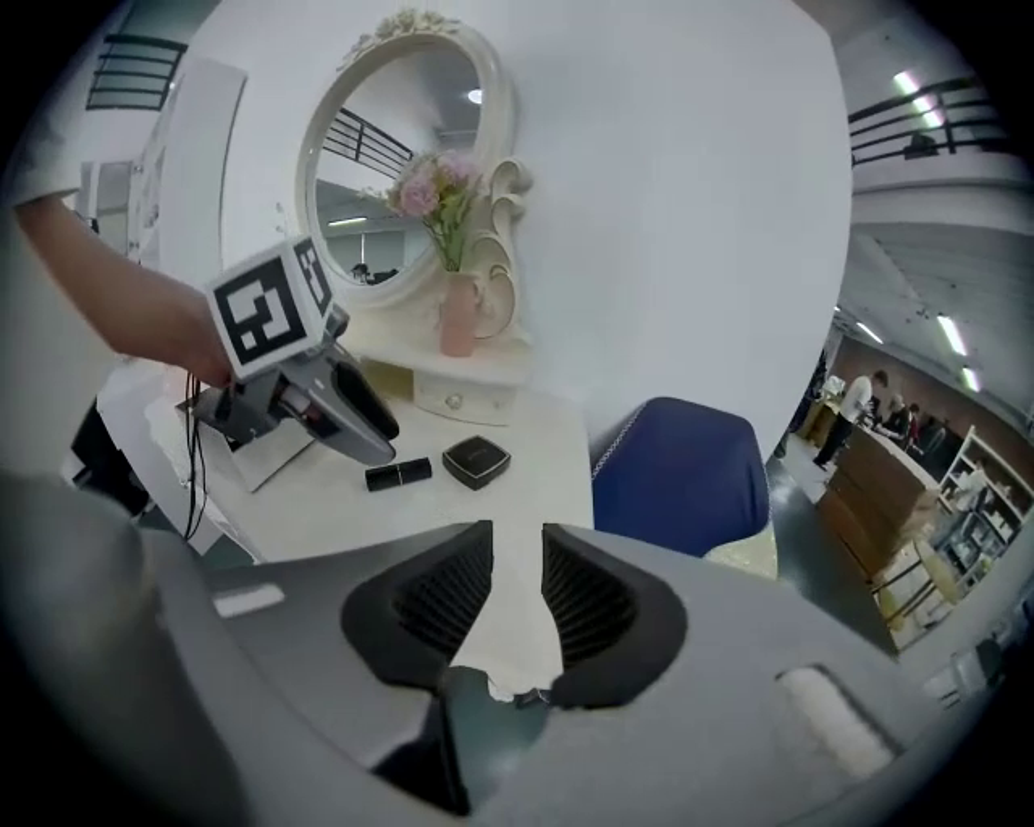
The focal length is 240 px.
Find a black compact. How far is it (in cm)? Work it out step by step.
Position in the image: (475, 461)
Edges: (456, 479), (493, 442)
Size in the image = √((493 − 456)² + (479 − 442)²) = 52 px
True size ≈ 6.6 cm
Distance = focal length × true size ÷ size in the image = 240 × 6.6 ÷ 52 = 30.5 cm
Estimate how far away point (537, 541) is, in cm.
21.7
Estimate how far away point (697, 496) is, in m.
0.43
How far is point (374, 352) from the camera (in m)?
0.37
